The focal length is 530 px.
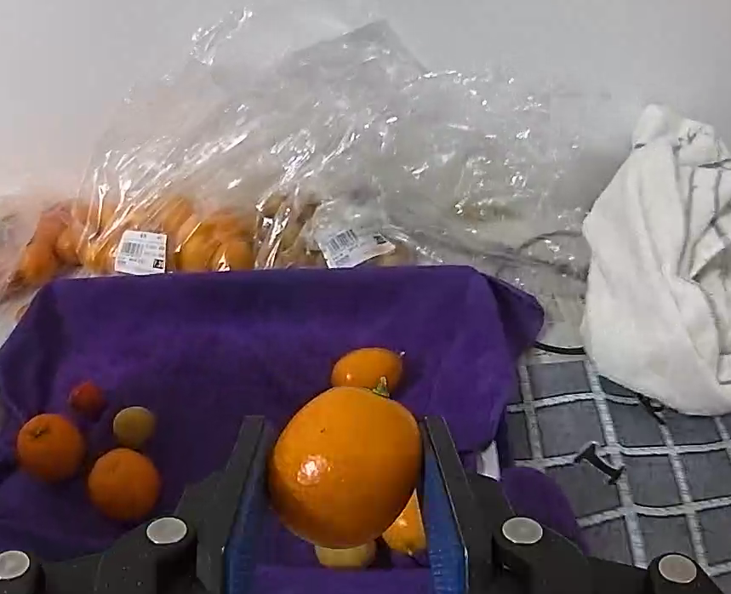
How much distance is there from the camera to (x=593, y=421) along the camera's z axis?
27.2 cm

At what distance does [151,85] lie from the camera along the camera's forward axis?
394mm

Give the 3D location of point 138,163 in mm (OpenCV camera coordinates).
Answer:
(-200, -118, 423)

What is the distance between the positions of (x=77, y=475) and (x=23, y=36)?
41.5 cm

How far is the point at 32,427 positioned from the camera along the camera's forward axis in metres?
0.25

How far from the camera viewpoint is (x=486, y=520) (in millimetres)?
81

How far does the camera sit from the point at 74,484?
0.26 m

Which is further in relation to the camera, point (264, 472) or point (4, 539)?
point (4, 539)

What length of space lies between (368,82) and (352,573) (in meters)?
0.36

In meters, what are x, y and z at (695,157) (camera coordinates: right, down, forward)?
(0.238, -0.099, 0.313)

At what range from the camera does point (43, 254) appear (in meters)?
0.42

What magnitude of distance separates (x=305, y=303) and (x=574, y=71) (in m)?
0.32

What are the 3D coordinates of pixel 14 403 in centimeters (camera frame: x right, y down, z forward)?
(-23.1, 7.1, 28.5)

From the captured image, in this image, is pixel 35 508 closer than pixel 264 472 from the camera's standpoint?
No

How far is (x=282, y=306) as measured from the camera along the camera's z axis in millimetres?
352

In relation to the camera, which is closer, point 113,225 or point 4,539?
point 4,539

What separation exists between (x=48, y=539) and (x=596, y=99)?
525 mm

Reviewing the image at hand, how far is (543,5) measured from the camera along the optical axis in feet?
1.25

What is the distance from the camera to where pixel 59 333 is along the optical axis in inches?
13.73

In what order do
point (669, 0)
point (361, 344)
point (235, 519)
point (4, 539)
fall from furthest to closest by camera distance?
1. point (669, 0)
2. point (361, 344)
3. point (4, 539)
4. point (235, 519)

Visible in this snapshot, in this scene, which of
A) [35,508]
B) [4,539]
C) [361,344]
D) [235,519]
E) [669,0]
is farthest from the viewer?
[669,0]

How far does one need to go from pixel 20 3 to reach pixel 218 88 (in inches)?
9.24

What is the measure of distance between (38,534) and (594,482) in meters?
0.28
